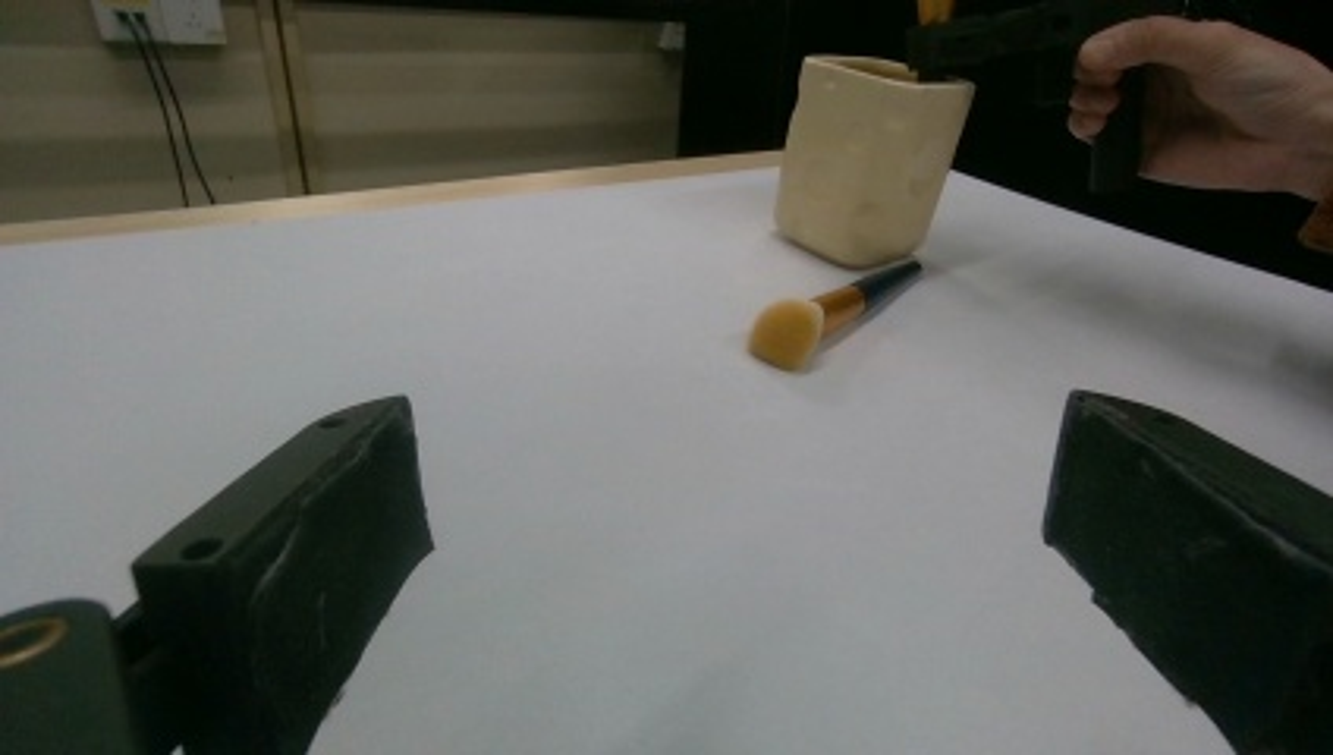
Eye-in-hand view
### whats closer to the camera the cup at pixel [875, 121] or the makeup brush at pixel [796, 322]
The makeup brush is the nearer one.

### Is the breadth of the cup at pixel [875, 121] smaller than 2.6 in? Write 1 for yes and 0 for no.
0

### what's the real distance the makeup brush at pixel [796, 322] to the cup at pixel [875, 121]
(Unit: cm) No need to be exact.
approx 14 cm

